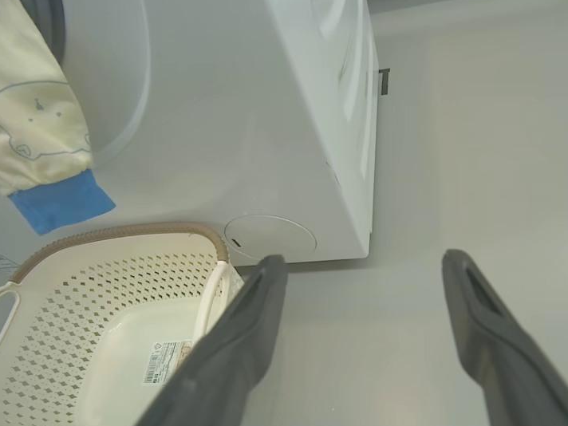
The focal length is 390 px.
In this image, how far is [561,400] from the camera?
0.187 ft

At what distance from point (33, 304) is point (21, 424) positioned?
5.24 inches

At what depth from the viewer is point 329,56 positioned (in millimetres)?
370

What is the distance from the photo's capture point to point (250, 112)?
1.058ft

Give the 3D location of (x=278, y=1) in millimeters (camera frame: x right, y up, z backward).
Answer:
(-3, 136, -260)

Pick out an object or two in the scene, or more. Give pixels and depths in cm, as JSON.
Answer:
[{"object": "washing machine", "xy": [238, 88], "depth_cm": 30.5}]

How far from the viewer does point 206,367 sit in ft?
0.250

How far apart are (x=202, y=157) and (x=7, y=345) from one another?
13.23 inches

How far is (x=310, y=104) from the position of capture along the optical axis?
1.019ft

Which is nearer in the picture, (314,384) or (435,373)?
(435,373)

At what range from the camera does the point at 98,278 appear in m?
0.567

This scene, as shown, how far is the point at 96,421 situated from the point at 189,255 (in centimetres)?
23.5

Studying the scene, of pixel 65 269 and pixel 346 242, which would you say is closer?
pixel 346 242

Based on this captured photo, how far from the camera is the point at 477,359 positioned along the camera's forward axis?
7.6cm

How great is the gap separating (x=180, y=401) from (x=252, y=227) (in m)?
0.396

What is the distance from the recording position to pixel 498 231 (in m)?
0.461

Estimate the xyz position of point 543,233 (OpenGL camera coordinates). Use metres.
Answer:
(0.318, -0.026, -0.437)

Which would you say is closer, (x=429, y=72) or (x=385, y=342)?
(x=385, y=342)
